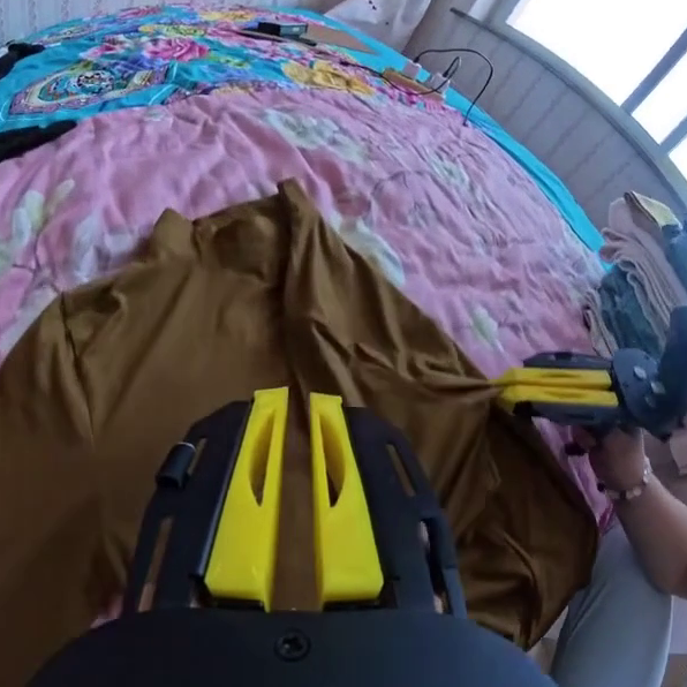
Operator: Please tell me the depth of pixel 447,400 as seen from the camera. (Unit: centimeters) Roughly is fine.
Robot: Pixel 447,400 sits about 30 centimeters away.
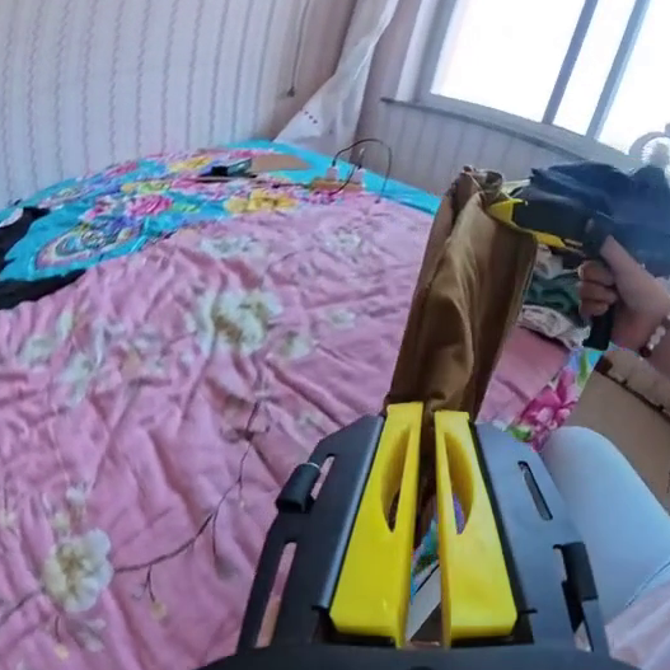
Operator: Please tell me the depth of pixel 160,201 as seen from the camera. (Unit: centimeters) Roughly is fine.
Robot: Pixel 160,201 sits about 119 centimeters away.
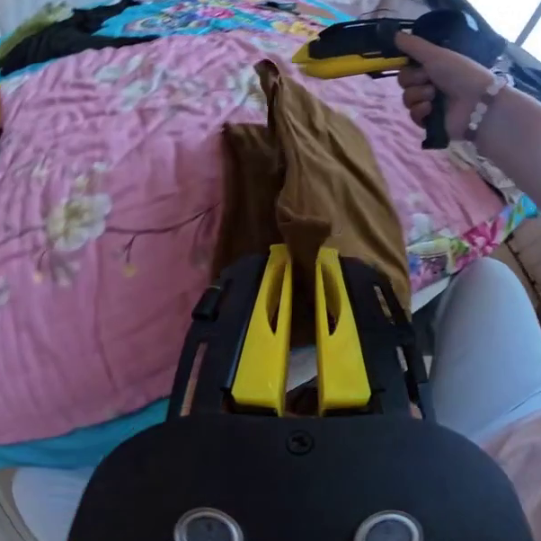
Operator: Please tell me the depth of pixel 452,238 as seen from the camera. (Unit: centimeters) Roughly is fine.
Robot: Pixel 452,238 sits about 39 centimeters away.
